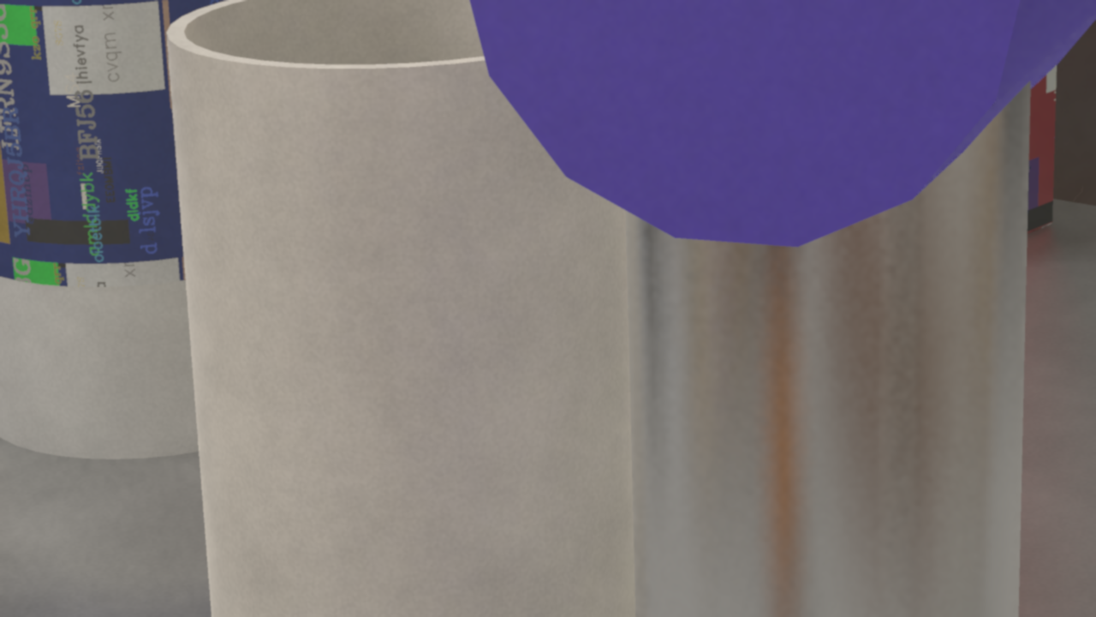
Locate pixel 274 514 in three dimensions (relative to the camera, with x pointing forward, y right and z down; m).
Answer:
(0.457, -0.047, 0.036)

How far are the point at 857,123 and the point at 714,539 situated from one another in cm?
6.0

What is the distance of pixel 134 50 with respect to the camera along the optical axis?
1.832 feet

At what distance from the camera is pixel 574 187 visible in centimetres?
44.6

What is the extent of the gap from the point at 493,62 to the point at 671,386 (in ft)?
0.15

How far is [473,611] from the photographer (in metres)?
0.46

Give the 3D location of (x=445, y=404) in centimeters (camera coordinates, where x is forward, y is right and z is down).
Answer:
(44.3, -1.7, 1.6)

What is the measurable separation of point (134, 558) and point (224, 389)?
85 mm

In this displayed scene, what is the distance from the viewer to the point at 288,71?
42.9 centimetres

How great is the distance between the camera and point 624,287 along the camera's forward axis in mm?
468

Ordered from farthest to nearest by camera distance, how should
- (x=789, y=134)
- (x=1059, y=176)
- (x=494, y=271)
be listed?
(x=1059, y=176) → (x=494, y=271) → (x=789, y=134)

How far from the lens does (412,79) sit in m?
0.43

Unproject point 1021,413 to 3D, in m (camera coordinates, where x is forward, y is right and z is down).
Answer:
(0.321, 0.058, 0.013)

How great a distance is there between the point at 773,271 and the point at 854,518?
0.03 m

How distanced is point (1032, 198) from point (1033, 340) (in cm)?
9.5

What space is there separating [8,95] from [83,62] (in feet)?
0.07

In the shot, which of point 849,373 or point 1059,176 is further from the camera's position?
point 1059,176

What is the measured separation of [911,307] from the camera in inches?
11.92

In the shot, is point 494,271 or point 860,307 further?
point 494,271

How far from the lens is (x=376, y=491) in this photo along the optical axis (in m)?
0.45

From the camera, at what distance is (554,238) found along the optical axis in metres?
0.45

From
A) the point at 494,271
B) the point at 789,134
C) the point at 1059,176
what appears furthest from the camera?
the point at 1059,176
